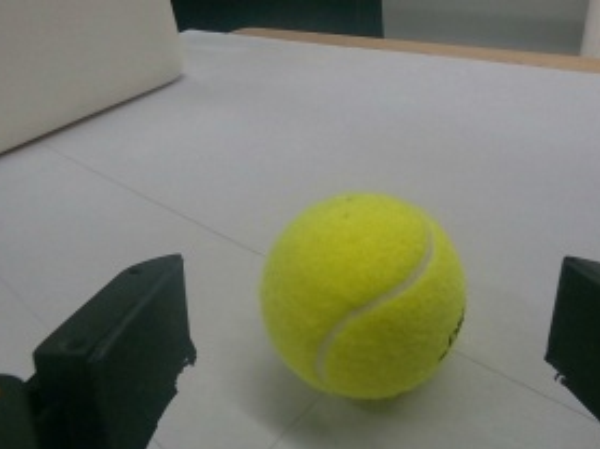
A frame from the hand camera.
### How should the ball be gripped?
Gently but firmly, around its middle

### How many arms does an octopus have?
Eight arms

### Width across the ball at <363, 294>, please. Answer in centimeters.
6.2 centimetres

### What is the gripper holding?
The gripper isn't holding anything; its jaws are open.

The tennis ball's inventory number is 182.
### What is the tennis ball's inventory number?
Its inventory number is 182.

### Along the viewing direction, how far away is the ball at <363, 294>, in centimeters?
12.6 centimetres

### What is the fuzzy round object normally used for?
Playing tennis

